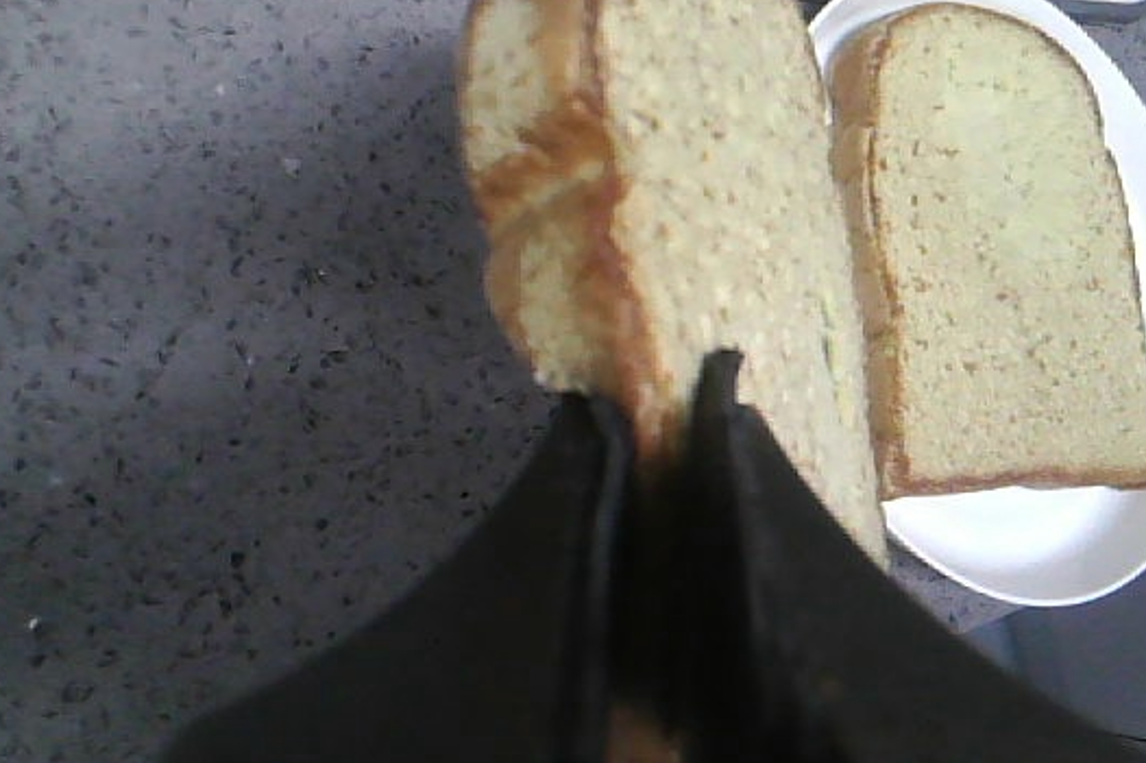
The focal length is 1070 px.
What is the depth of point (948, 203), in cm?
29.3
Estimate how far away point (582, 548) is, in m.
0.09
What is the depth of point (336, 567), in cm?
20.9
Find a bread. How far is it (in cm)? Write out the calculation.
Pixel: (1009, 365)
Endpoints: (961, 5), (1028, 485)
Size in the image = √((1028 − 961)² + (485 − 5)²) = 485 px
Actual size ≈ 13.9 cm
Depth = focal length × actual size ÷ size in the image = 1070 × 13.9 ÷ 485 = 30.7 cm
